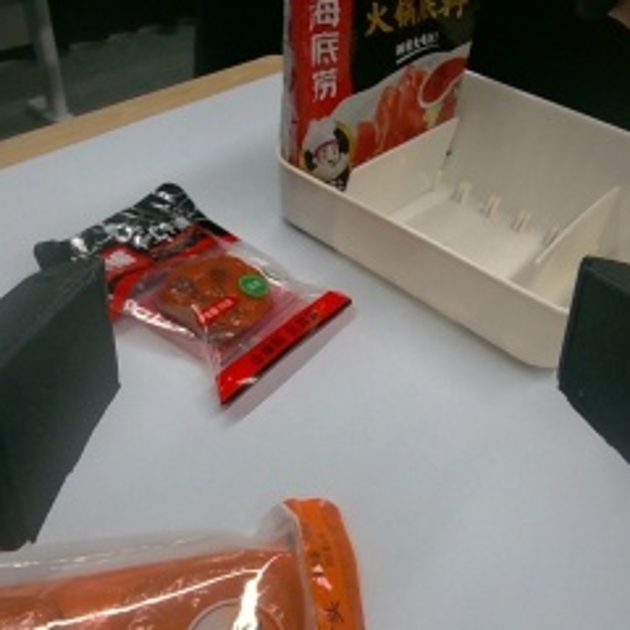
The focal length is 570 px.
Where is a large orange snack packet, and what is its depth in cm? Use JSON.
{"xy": [276, 584], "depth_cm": 20.5}
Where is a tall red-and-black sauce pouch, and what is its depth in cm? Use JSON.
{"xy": [374, 51], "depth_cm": 34.0}
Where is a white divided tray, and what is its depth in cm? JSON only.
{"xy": [523, 190], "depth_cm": 40.3}
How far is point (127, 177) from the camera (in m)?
0.427
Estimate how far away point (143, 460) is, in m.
0.256
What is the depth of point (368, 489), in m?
0.257
